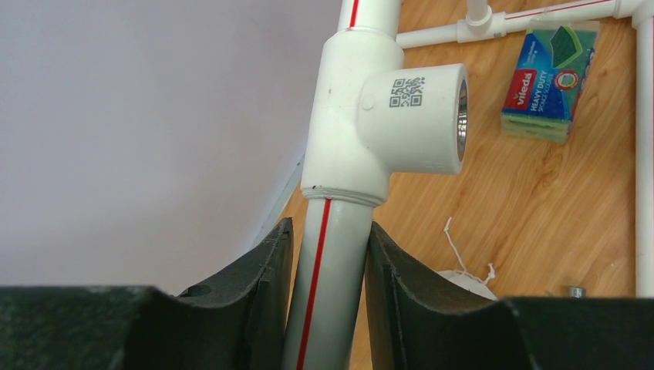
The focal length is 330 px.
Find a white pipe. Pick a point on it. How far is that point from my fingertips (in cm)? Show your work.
Where the fingertips would meet: at (329, 227), depth ≈ 14.9 cm
White pipe: at (339, 220), depth ≈ 11.4 cm
Ahead = object depth − fingertip depth = 11.4 − 14.9 = -3.5 cm
Right of the fingertips ≈ 0.4 cm
Down from the fingertips ≈ -0.7 cm
Straight-line distance = √(ahead² + right² + down²) = √((-3.5)² + 0.4² + (-0.7)²) = 3.6 cm
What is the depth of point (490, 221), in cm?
44.7
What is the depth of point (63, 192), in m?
0.367
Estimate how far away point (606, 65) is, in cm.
42.0
